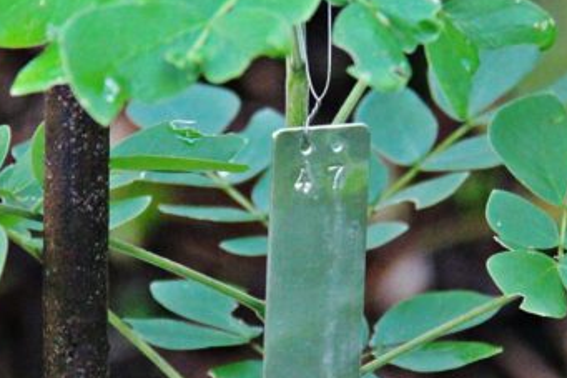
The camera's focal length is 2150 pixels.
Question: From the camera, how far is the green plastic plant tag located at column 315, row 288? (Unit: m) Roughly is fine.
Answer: Approximately 0.55 metres.

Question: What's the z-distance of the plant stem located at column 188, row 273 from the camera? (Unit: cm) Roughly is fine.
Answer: Approximately 59 centimetres.

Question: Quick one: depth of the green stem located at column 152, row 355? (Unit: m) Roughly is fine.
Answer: Approximately 0.61 metres.

